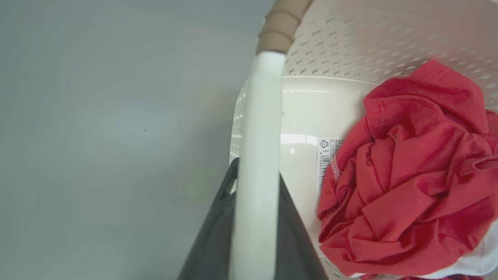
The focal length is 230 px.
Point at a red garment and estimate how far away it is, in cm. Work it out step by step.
Position in the image: (429, 170)
Endpoints: (327, 256), (487, 111)
Size in pixels = sqrt((487 - 327)^2 + (256 - 111)^2) = 216 px
Physical size ≈ 17.2 cm
Depth = focal length * physical size / size in pixels = 230 * 17.2 / 216 = 18.3 cm
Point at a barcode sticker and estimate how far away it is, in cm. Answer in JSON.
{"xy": [328, 145], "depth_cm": 21.9}
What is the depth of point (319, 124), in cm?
21.7
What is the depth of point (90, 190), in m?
0.335
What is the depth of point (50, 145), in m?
0.321
